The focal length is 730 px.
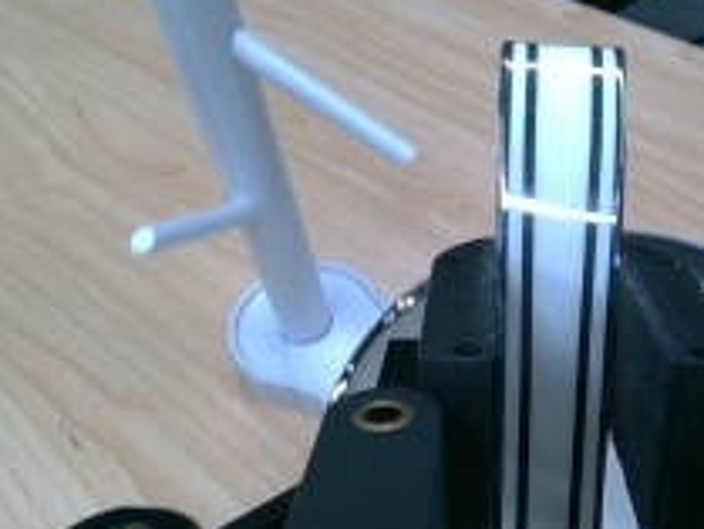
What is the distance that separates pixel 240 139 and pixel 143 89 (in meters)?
0.243

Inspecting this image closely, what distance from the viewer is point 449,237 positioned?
1.065 feet

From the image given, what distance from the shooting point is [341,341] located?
11.12 inches

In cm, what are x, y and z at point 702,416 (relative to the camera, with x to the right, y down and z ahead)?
(3.7, 1.6, 7.1)

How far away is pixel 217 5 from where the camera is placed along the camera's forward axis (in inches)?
7.31

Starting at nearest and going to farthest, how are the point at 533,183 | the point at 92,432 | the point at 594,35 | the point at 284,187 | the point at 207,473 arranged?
the point at 533,183 < the point at 284,187 < the point at 207,473 < the point at 92,432 < the point at 594,35

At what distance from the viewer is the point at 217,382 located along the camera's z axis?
0.296m

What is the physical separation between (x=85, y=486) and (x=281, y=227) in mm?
121

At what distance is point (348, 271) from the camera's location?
1.001ft

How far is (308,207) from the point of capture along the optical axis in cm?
35.3

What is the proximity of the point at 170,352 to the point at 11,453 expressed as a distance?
2.52 inches

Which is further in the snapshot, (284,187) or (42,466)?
(42,466)

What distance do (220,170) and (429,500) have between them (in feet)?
0.573

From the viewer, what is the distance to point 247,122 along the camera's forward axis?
0.689 feet

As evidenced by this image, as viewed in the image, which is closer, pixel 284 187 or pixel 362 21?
pixel 284 187

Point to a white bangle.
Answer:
[557,129]

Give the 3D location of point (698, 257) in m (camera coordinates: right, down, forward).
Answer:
(0.075, -0.002, 0.149)

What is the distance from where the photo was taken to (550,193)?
8.9 centimetres
